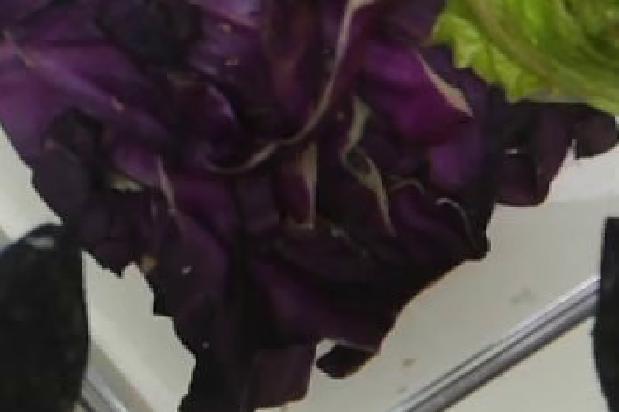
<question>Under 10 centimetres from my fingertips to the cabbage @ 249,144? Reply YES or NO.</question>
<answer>YES.</answer>
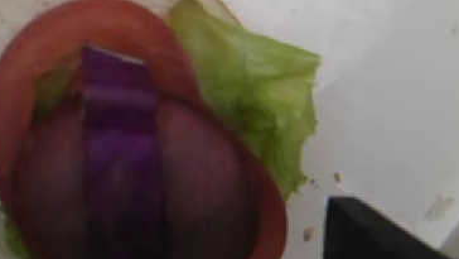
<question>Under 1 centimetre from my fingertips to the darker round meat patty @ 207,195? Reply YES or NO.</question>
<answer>NO.</answer>
